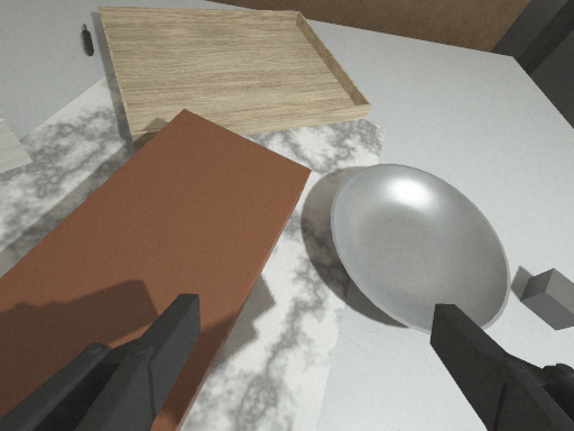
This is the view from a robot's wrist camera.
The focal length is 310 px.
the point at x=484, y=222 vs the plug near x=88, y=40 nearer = The point at x=484, y=222.
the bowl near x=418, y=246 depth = 11.9 inches.
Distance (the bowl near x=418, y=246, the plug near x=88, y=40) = 16.7 inches.
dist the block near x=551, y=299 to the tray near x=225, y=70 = 16.5 inches.
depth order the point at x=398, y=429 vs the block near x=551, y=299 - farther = The block near x=551, y=299.
